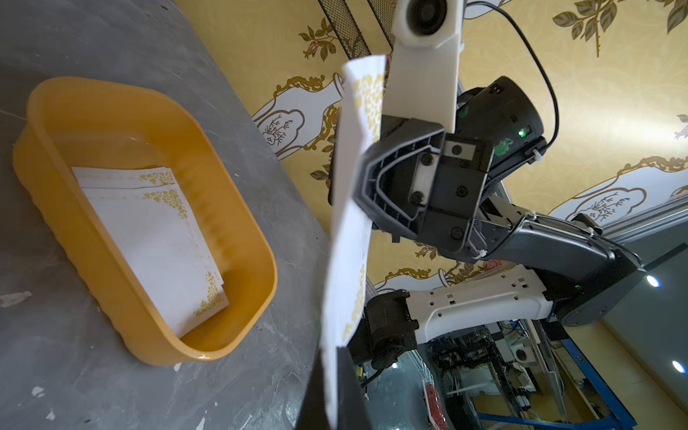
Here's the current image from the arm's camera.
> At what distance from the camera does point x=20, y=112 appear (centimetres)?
Approx. 21.5 cm
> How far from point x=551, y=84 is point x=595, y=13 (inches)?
Approx. 4.9 in
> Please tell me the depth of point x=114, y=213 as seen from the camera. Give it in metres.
Approx. 0.240 m
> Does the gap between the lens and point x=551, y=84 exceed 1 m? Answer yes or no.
No
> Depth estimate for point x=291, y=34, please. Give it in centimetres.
Approx. 59.0 cm
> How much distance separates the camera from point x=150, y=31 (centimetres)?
Approx. 40.9 cm
